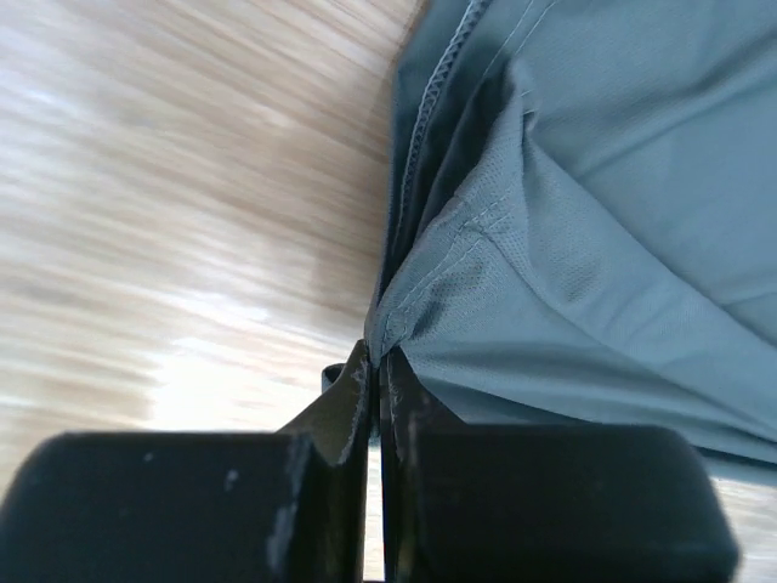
By how much should the gripper move forward to bring its tips level with the cloth at (571,243) in metres? Return JSON.
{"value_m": 0.058}

The cloth at (571,243), relative to the gripper: left side or right side? Return JSON.
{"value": "right"}

